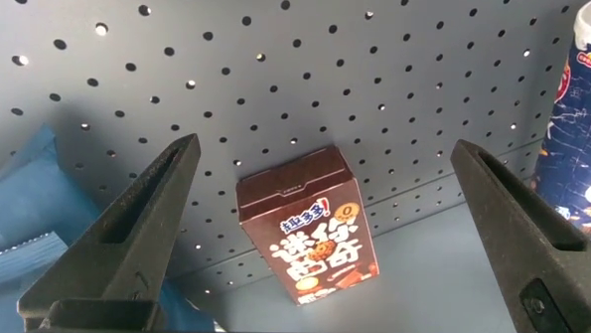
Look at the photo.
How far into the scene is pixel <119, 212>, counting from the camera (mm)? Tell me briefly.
87 millimeters, roughly.
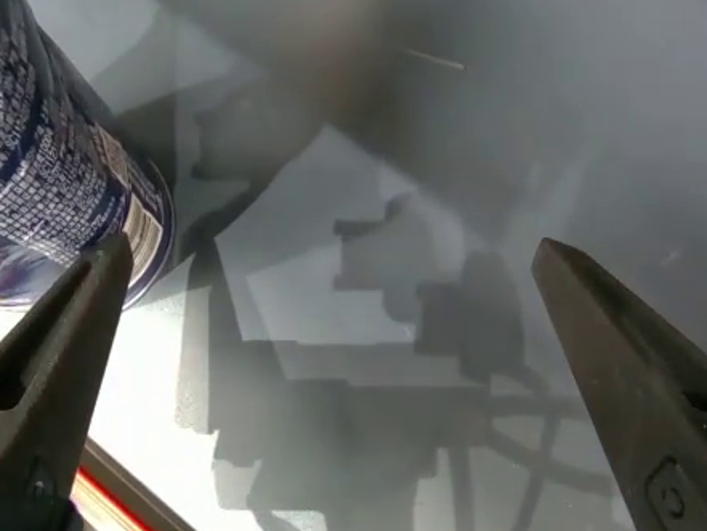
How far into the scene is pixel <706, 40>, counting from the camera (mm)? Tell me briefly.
229 millimeters, roughly.
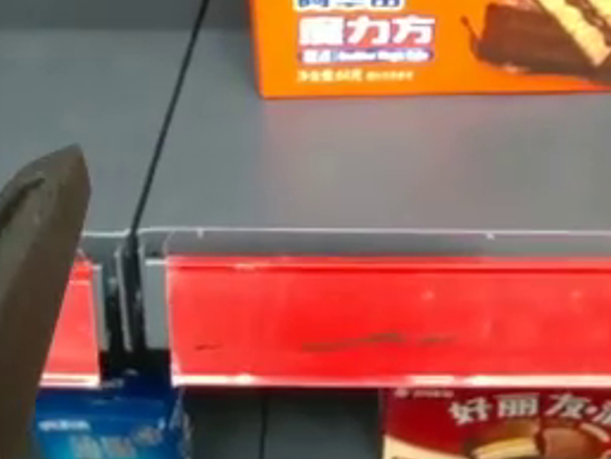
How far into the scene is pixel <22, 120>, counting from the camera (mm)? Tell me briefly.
291 millimeters, roughly.
